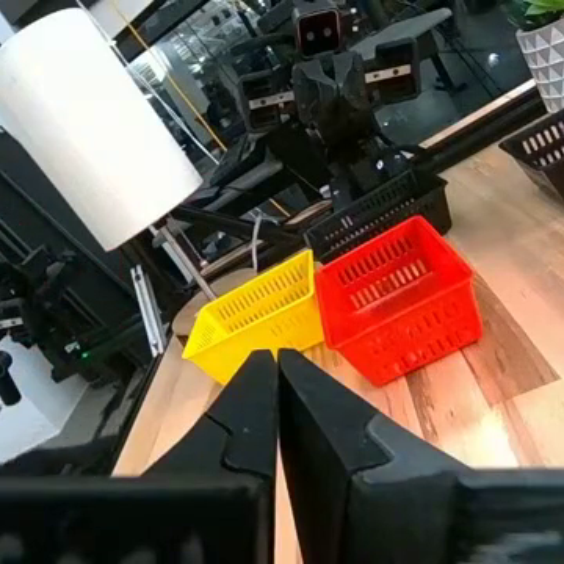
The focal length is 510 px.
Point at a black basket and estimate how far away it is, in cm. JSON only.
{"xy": [558, 149], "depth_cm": 44.9}
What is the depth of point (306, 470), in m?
0.079
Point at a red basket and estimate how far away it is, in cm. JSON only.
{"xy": [395, 290], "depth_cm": 49.3}
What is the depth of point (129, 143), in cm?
57.3
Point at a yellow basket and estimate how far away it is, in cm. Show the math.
Location: (221, 343)
Edges: (195, 361), (315, 294)
Apparent size = √((315 − 195)² + (361 − 294)²) = 137 px
Real size ≈ 13.9 cm
Distance from the camera = focal length × real size ÷ apparent size = 510 × 13.9 ÷ 137 = 51.7 cm
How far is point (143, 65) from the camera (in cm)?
365.6
